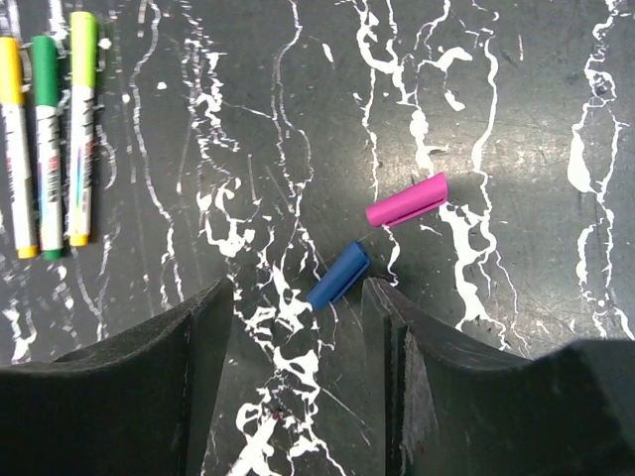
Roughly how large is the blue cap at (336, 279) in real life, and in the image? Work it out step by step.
Real span ≈ 4.3 cm
Endpoints: (312, 308), (364, 248)
Apparent span = √((364 − 312)² + (308 − 248)²) = 79 px
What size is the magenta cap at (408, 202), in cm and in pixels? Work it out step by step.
Real span ≈ 4.1 cm
Endpoints: (369, 221), (447, 185)
Apparent span = √((447 − 369)² + (221 − 185)²) = 86 px
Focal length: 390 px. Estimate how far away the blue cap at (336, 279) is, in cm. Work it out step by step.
Depth = focal length × real span / apparent span = 390 × 4.3 / 79 = 21.2 cm
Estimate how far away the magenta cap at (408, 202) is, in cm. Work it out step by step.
Depth = focal length × real span / apparent span = 390 × 4.1 / 86 = 18.6 cm
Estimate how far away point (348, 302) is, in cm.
21.4
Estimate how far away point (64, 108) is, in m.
0.25
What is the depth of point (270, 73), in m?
0.21
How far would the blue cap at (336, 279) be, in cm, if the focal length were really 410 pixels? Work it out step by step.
Depth = focal length × real span / apparent span = 410 × 4.3 / 79 = 22.3 cm
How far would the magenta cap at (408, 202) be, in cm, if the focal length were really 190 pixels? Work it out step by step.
Depth = focal length × real span / apparent span = 190 × 4.1 / 86 = 9.1 cm
